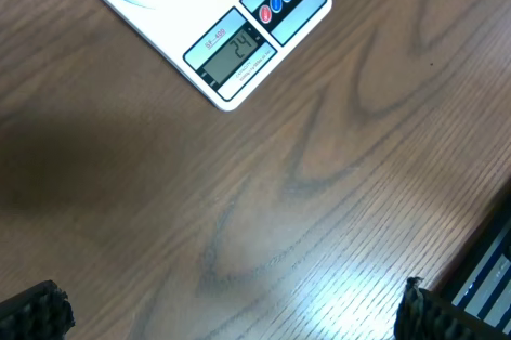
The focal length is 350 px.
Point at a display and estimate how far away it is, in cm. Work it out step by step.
Pixel: (227, 60)
Edge pixels: (211, 75), (250, 36)
Apparent span = √((250 - 211)² + (75 - 36)²) = 55 px
Actual span ≈ 5.0 cm
Distance = focal length × actual span / apparent span = 350 × 5.0 / 55 = 31.8 cm
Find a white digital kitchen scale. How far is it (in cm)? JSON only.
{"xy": [225, 29], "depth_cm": 30.6}
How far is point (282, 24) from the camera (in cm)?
31.7
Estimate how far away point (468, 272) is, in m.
0.32
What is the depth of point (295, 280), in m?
0.31
